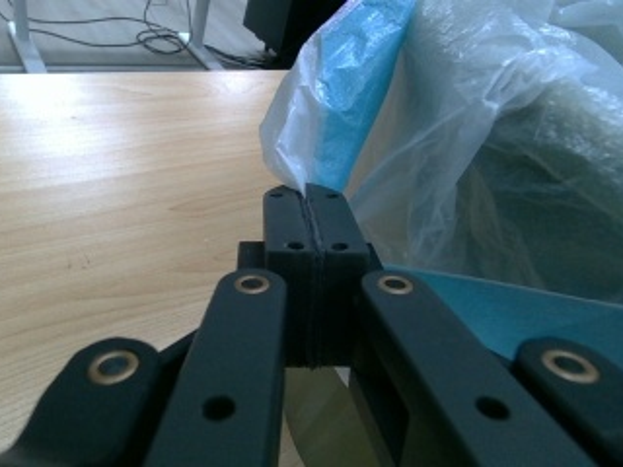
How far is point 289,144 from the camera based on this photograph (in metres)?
0.130

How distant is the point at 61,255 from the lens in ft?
0.808

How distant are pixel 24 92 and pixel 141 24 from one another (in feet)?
6.622

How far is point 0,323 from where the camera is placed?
20.5cm

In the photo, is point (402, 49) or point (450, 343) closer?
point (450, 343)

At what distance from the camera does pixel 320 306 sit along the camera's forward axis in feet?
0.290

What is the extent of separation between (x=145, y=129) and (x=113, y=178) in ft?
0.256

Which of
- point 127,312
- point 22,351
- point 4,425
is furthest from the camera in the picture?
point 127,312

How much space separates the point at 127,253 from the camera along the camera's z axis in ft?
0.871

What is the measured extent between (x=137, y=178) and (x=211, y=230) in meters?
0.076

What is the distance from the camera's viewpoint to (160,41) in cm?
197.6

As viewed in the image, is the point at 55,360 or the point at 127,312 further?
the point at 127,312

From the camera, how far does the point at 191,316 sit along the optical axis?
25.0cm

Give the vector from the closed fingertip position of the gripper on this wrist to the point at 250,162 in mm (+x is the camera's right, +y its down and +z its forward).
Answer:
(-52, -61, 279)

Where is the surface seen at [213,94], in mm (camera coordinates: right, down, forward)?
(-110, -154, 460)

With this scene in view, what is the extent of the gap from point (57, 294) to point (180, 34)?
85.90 inches

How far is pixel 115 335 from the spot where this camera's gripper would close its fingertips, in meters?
0.167

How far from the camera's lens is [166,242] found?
0.284 meters

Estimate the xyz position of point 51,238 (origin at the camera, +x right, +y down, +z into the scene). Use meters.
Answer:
(-0.165, 0.003, 0.253)

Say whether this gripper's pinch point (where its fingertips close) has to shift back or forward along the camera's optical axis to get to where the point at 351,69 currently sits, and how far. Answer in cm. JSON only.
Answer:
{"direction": "forward", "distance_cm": 2.2}

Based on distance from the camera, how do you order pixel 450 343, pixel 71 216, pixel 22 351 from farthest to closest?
pixel 71 216, pixel 22 351, pixel 450 343

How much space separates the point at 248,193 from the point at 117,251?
0.124 metres

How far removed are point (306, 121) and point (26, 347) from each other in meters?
0.186

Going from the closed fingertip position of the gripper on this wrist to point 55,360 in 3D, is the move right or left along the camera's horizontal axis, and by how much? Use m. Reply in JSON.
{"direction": "left", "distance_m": 0.125}

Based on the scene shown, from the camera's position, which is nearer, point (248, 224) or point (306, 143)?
point (306, 143)

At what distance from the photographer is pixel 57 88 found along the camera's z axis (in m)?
0.368

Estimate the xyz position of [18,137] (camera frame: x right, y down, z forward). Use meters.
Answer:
(-0.227, -0.075, 0.306)
